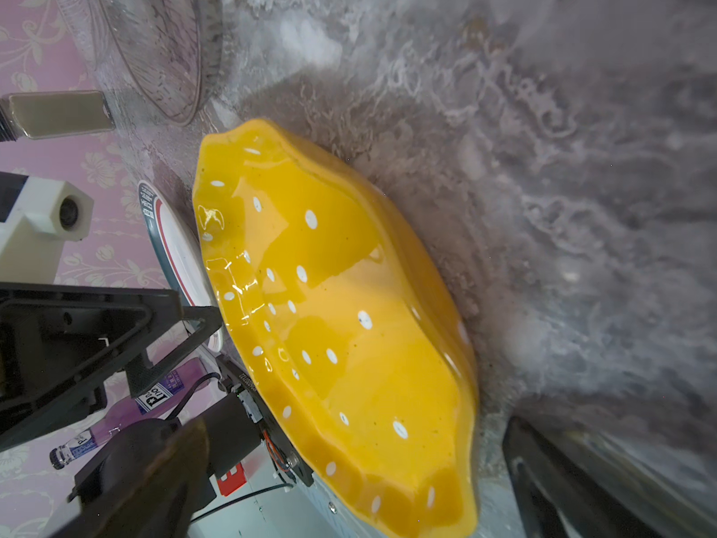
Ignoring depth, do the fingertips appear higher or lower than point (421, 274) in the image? In the image, the fingertips appear lower than point (421, 274).
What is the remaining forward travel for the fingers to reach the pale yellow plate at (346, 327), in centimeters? About 4.7 cm, forward only.
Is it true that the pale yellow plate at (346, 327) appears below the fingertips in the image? No.
